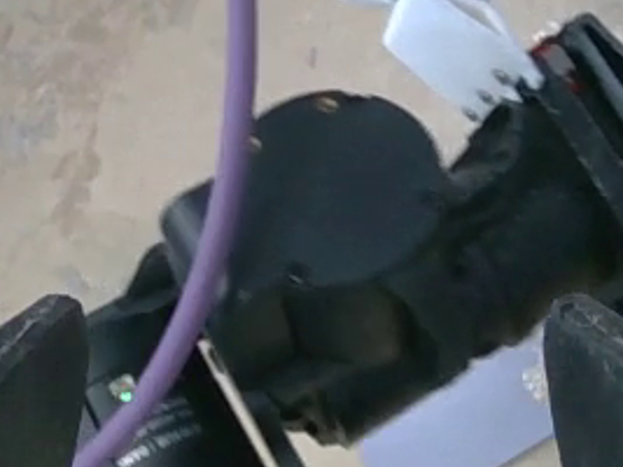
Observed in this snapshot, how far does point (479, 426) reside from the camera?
0.450 meters

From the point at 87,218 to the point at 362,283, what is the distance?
0.422 meters

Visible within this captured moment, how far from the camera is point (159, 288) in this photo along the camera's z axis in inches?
12.04

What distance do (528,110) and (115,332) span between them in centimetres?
14.5

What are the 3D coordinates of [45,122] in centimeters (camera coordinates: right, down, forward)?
(-17.5, -7.3, 66.8)

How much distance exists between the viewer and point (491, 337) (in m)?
0.310

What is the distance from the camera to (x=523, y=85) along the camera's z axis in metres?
0.319

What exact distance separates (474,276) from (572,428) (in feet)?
0.565

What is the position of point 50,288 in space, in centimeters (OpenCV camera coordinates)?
(-16.6, 3.5, 64.9)

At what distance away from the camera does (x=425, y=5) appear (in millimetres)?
323

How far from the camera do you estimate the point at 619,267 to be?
12.59 inches

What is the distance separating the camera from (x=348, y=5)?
0.519m

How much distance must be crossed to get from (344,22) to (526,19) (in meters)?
0.104

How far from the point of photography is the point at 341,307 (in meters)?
0.245

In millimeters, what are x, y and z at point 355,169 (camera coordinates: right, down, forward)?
(11, -16, 247)

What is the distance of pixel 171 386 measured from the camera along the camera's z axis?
0.287 meters

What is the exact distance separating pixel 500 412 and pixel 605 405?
13.11 inches
